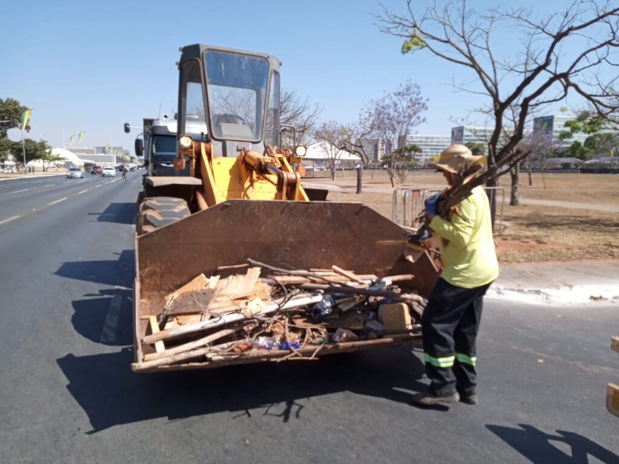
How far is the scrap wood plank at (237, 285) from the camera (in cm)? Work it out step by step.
Endpoints: (219, 293), (259, 277)
Real span ≈ 39.8 cm
Span in the image = sqrt((259 - 219)^2 + (293 - 277)^2) = 43 px
Focal length ≈ 500 px
Distance = focal length * real span / span in the image = 500 * 39.8 / 43 = 462.8 cm
